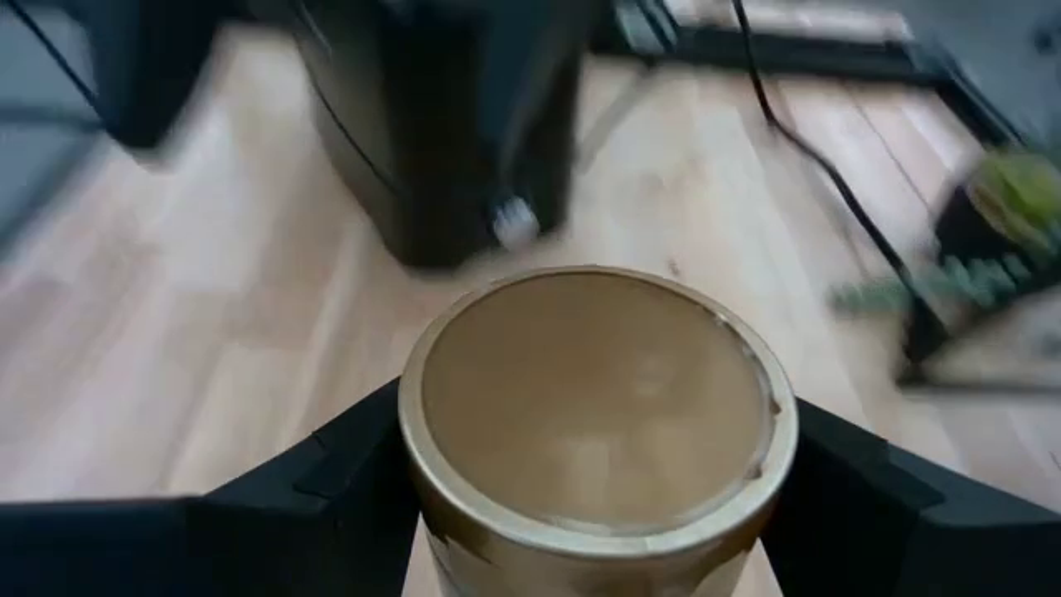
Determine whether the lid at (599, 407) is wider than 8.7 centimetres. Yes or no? no
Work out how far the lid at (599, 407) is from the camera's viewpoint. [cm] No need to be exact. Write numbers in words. nine centimetres
